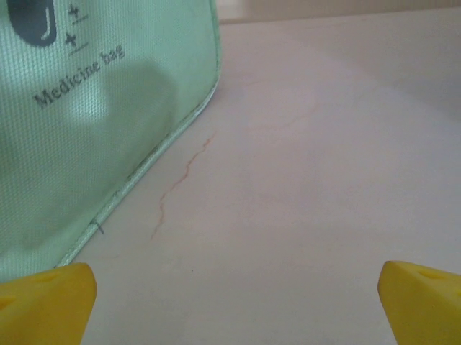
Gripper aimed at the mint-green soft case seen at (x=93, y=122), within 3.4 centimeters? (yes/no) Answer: No.
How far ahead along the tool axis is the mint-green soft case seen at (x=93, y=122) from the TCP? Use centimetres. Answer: ~8 centimeters.
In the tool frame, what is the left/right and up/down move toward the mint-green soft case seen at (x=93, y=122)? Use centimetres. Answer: Left by 8 centimeters and up by 3 centimeters.
